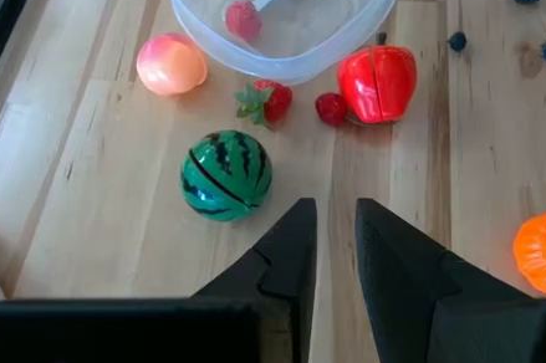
Between the striped green ball @ (226, 169) and the strawberry @ (266, 100), the tinier object in reality is the strawberry.
In the frame, the striped green ball @ (226, 169) relative to the red pepper @ (376, 76) is on the left.
The red pepper @ (376, 76) sits, compared with the strawberry @ (266, 100), to the right in the photo.
The strawberry @ (266, 100), when compared with the pale orange ball @ (172, 64) in the photo, sits on the right.
The vertical direction in the picture that takes the red pepper @ (376, 76) to the striped green ball @ (226, 169) is down.
Toward the pale orange ball @ (172, 64), the striped green ball @ (226, 169) must move in the image in this vertical direction: up.
